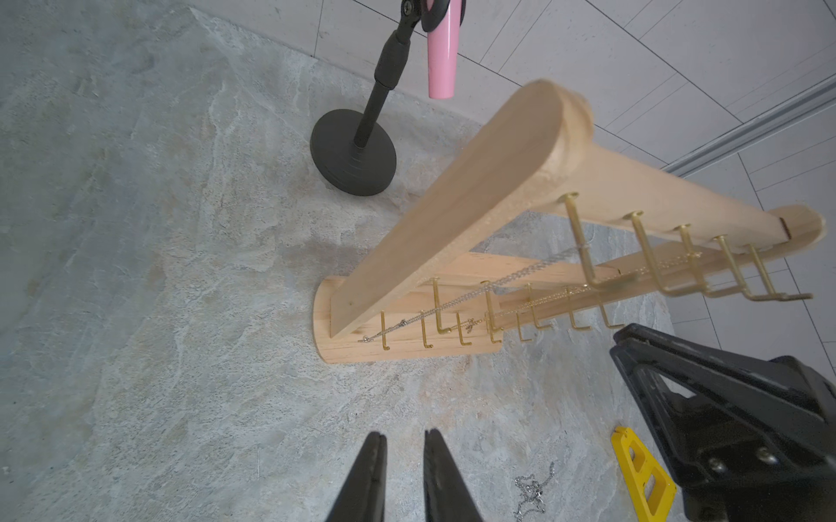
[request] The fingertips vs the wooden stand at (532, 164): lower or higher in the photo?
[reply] The fingertips are lower in the photo.
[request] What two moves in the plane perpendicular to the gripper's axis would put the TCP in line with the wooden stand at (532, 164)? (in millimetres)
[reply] It's 33 millimetres right and 77 millimetres up.
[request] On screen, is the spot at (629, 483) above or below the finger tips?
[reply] In the shot, the spot at (629, 483) is below the finger tips.
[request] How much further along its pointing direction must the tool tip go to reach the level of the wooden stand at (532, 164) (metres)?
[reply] About 0.02 metres along the axis.
